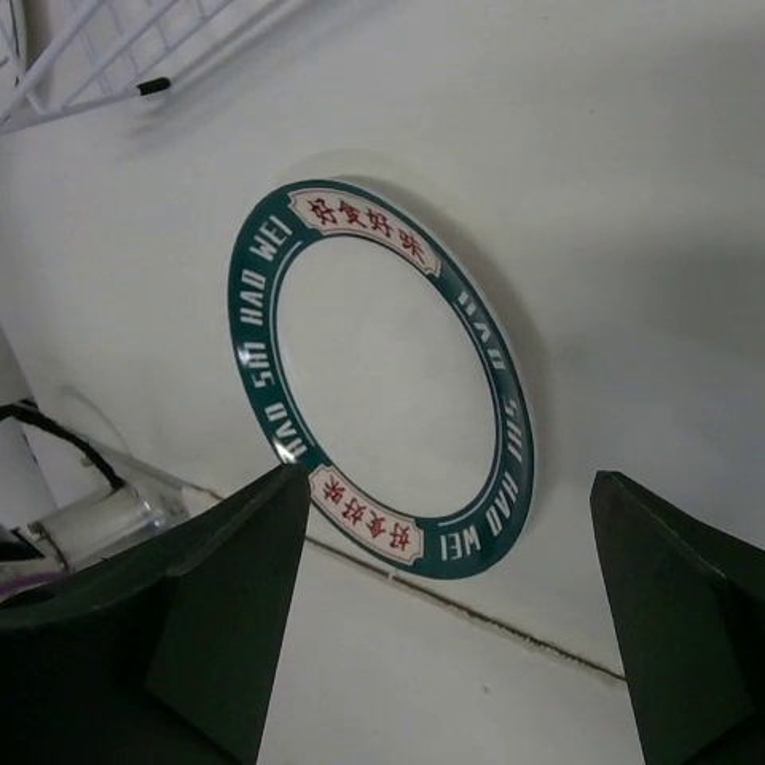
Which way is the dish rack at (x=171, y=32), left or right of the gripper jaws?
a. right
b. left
b

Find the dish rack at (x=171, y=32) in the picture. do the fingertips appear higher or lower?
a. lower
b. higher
a

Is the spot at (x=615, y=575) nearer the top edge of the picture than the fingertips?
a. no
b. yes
a

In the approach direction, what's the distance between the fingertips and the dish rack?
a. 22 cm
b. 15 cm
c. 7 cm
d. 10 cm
a

